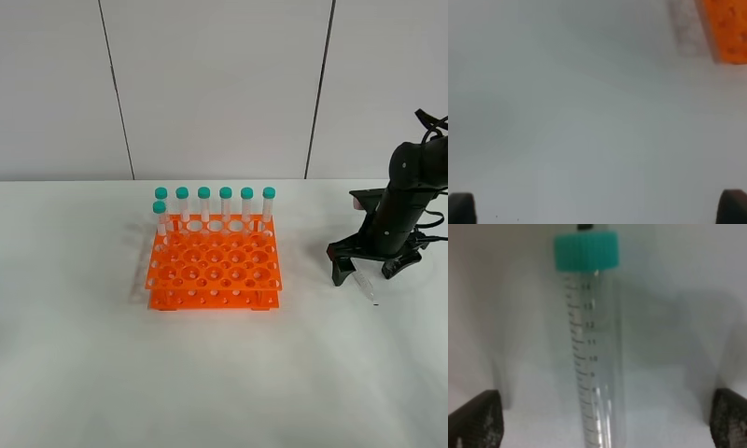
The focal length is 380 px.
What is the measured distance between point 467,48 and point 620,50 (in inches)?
6.11

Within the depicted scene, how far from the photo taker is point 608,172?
31.4 cm

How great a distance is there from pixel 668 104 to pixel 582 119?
8.3cm

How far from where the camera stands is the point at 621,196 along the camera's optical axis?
0.305 meters

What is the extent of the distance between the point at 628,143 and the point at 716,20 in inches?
6.49

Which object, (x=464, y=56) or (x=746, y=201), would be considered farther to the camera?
(x=464, y=56)

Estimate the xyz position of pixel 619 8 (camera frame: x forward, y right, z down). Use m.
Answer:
(0.418, 0.024, -0.117)

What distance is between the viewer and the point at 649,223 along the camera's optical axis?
296 millimetres

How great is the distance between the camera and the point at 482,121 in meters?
0.331

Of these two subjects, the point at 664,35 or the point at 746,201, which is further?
the point at 664,35

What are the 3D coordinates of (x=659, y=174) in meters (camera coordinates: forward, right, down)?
(0.317, 0.051, 0.051)

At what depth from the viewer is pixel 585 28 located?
0.397 meters

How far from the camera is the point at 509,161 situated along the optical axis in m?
0.312

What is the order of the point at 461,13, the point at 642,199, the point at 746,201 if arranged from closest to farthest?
1. the point at 746,201
2. the point at 642,199
3. the point at 461,13

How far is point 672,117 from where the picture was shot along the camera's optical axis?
34.8 centimetres

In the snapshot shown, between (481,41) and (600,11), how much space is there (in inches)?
5.22

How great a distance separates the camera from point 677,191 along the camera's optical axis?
1.020 feet

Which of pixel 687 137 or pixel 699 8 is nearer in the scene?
pixel 687 137

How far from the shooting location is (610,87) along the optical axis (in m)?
0.359

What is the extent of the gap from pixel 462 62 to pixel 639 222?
8.67 inches

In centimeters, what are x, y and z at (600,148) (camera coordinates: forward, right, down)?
(32.5, 0.3, 3.1)

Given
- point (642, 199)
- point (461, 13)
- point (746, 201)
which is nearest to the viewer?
point (746, 201)

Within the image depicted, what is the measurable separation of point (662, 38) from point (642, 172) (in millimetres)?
154
